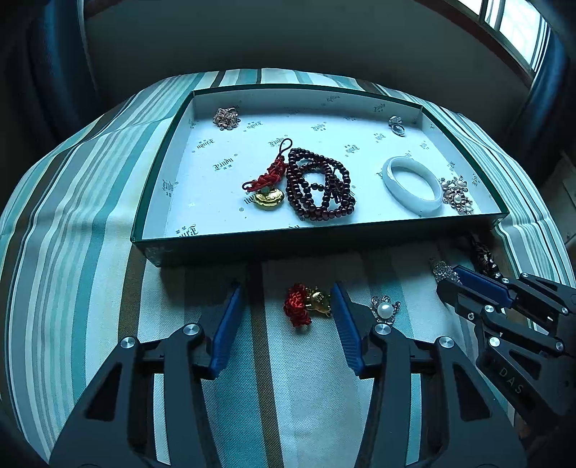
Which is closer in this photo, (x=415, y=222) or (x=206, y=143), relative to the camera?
(x=415, y=222)

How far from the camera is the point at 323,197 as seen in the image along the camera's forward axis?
0.160 meters

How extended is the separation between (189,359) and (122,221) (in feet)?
0.471

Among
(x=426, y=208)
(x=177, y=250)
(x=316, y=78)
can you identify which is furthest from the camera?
(x=316, y=78)

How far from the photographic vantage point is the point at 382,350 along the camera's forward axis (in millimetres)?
70

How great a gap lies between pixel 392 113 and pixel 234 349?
1.113 feet

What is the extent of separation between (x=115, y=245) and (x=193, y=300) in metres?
0.084

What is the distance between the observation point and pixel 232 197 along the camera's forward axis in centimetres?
16.5

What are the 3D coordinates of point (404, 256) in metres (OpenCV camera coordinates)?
(0.089, 0.017, 0.151)

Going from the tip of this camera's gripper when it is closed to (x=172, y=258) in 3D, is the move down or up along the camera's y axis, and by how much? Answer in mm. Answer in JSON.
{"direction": "up", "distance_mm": 20}

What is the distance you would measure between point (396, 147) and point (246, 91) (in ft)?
0.632

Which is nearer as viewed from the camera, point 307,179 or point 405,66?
point 307,179

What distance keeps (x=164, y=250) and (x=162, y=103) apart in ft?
1.133

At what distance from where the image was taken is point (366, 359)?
66 millimetres

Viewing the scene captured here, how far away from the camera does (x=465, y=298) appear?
0.355ft

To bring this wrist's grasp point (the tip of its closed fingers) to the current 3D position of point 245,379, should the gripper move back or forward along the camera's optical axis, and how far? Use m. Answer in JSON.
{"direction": "back", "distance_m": 0.030}

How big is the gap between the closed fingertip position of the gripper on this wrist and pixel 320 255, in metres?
0.034

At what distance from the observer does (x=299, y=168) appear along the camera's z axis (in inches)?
7.16

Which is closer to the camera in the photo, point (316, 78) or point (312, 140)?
point (312, 140)

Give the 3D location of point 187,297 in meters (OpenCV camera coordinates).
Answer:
(-0.062, 0.039, 0.123)

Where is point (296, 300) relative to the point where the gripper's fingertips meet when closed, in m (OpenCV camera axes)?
(0.005, 0.003, -0.011)

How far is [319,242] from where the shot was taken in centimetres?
12.8

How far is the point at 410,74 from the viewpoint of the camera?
1.759 ft

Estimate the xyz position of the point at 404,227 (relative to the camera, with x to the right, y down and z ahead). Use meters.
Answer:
(0.074, -0.004, 0.126)

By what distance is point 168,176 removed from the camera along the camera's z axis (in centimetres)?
15.7

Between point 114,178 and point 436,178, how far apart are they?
0.336 meters

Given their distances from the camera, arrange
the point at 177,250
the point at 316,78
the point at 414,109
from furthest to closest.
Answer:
the point at 316,78
the point at 414,109
the point at 177,250
